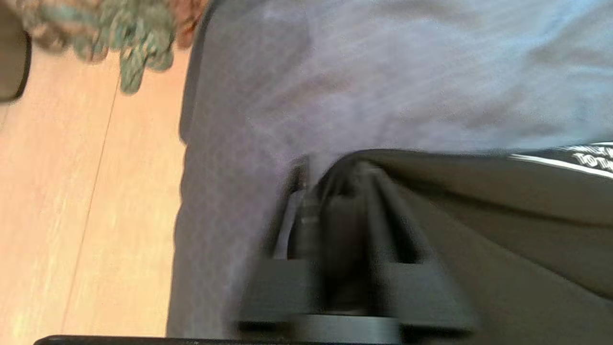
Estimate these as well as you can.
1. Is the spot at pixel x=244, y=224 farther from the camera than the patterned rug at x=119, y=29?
No
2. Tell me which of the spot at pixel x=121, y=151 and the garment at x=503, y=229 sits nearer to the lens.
The garment at x=503, y=229
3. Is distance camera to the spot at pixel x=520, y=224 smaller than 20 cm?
Yes
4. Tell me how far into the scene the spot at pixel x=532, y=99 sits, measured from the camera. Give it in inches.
8.1 in
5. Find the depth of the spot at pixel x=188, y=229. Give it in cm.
17.2 cm
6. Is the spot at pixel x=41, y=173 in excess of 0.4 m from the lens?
Yes
